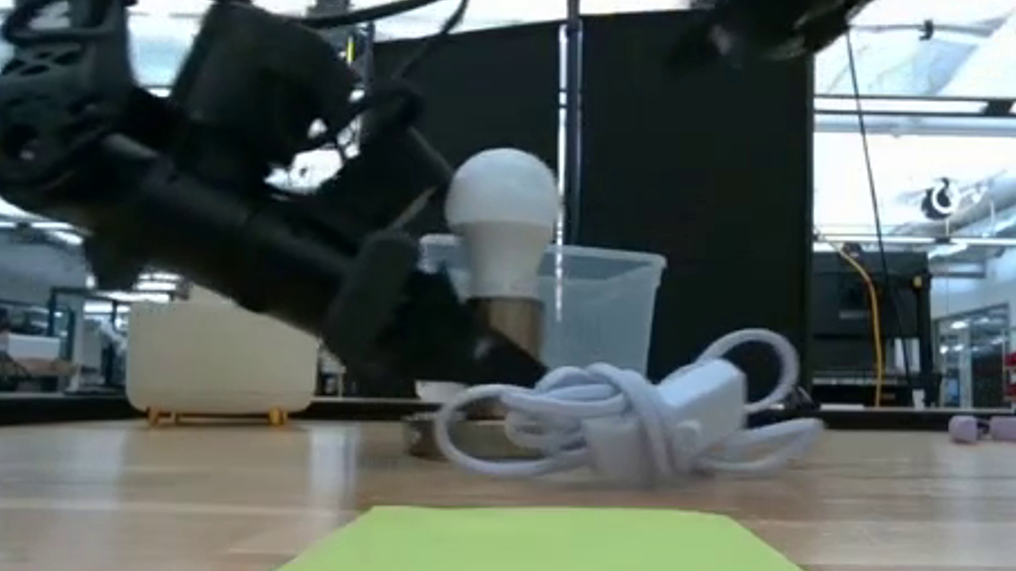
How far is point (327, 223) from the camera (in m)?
0.354
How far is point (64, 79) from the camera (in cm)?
33.8
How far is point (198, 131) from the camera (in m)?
0.344
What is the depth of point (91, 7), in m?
0.364
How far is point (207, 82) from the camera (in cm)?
33.6
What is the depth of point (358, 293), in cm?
28.2
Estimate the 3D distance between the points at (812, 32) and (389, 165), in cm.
29.2
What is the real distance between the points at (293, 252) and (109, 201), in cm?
10.1
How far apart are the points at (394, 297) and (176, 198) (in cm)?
12.9
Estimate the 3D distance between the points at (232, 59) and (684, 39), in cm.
23.0
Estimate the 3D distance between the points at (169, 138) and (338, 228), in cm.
8.9
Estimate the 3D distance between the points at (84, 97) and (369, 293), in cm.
17.2
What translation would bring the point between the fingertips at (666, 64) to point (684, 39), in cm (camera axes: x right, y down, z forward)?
0.8, -0.8, -1.7
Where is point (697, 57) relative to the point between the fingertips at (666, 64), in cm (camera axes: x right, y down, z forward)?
1.5, 0.2, -1.7
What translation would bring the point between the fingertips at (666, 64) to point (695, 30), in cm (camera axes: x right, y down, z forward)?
1.3, -1.1, -2.2
